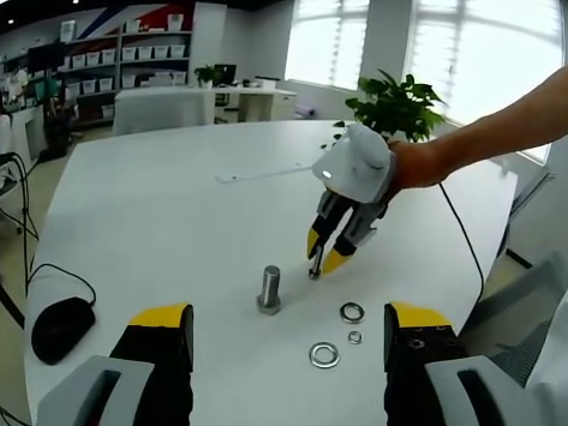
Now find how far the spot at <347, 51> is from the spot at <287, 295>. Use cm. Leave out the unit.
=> 376.1
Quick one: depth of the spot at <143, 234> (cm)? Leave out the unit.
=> 40.4
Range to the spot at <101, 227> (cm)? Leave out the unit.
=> 39.7
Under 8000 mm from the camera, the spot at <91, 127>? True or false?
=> true
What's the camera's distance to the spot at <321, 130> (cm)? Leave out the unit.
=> 127.7
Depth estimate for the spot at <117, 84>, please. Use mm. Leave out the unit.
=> 3425
